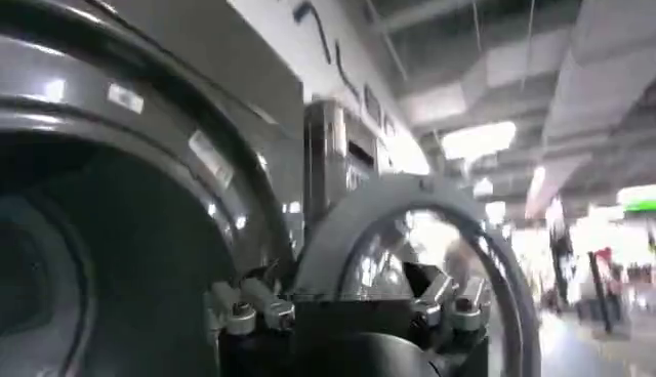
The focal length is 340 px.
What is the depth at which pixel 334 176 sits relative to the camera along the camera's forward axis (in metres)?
0.646

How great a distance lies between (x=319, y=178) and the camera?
2.066 feet

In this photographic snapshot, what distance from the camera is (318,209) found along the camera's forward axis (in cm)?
61.6
